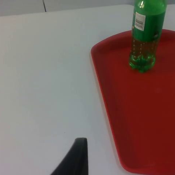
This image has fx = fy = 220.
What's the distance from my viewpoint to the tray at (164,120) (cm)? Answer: About 45 centimeters from the camera.
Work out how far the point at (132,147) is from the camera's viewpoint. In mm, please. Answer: Roughly 412 millimeters from the viewpoint.
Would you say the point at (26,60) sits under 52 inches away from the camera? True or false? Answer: True.
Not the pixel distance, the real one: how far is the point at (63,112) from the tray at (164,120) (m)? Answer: Best guess: 0.21 meters.
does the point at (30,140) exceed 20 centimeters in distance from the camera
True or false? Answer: True.
